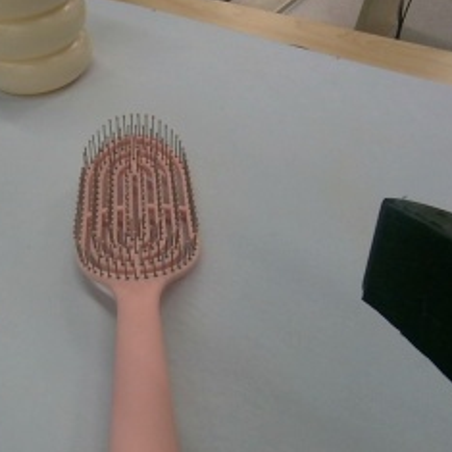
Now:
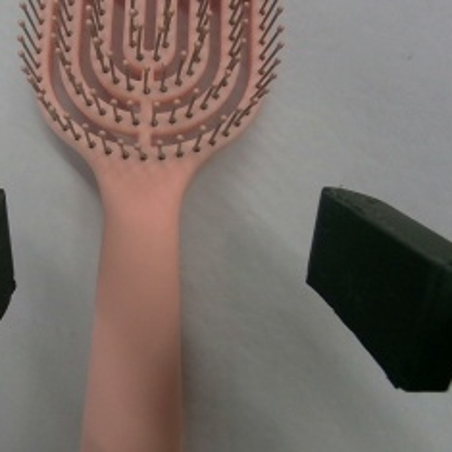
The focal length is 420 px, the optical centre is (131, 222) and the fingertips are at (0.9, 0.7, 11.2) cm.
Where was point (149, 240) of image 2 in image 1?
[143, 317]
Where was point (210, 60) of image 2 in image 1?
[168, 239]
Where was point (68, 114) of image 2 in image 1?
[97, 266]
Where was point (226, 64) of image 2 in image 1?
[175, 239]
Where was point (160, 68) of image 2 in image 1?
[143, 244]
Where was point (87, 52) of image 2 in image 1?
[105, 240]
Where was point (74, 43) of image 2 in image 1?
[98, 234]
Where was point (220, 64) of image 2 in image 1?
[173, 240]
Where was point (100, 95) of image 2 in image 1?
[111, 256]
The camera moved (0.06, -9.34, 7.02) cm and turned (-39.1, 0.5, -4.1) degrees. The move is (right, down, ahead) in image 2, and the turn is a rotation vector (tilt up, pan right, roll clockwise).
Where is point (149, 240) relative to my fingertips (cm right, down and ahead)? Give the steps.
Same point in image 1: (143, 317)
Lens distortion: small
With the camera's turn undone = (143, 317) rotated by (39.1, -0.5, 4.1) degrees = (144, 15)
Disparity in y = 15 − 240 = -225 px
Pixels from centre = 15 − 222 = -207 px
Depth = (focal length × move down − pixels from centre × move ahead) / disparity = (420 × (-9.34) − (-207) × 7.02) / (-225) = (-3922.8 − (-1453.14)) / (-225) = -2469.66 / (-225) = 11.0 cm
Right of the camera = (x − centre x) × depth / focal length = (149 − 131) × 11.0 / 420 = 0.5 cm
Down from the camera = (y − centre y) × depth / focal length = (240 − 222) × 11.0 / 420 = 0.5 cm
From the fingertips = (right, down, depth) − fingertips = (0.5, 0.5, 11.0) − (0.9, 0.7, 11.2) = (-0.4, -0.2, -0.2) cm
Would the fingertips close on that exact spot? yes
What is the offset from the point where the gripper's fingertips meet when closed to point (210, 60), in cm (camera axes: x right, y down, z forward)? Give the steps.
Same point in image 1: (168, 239)
Lens distortion: small
With the camera's turn undone = (168, 239) rotated by (39.1, -0.5, 4.1) degrees = (183, -88)
Disparity in y = -88 − 60 = -148 px
Pixels from centre = -88 − 222 = -310 px
Depth = (focal length × move down − pixels from centre × move ahead) / disparity = (420 × (-9.34) − (-310) × 7.02) / (-148) = (-3922.8 − (-2176.2)) / (-148) = -1746.6 / (-148) = 11.8 cm
Right of the camera = (x − centre x) × depth / focal length = (210 − 131) × 11.8 / 420 = 2.2 cm
Down from the camera = (y − centre y) × depth / focal length = (60 − 222) × 11.8 / 420 = -4.6 cm
From the fingertips = (right, down, depth) − fingertips = (2.2, -4.6, 11.8) − (0.9, 0.7, 11.2) = (1.3, -5.3, 0.6) cm
Would the fingertips close on that exact spot? no
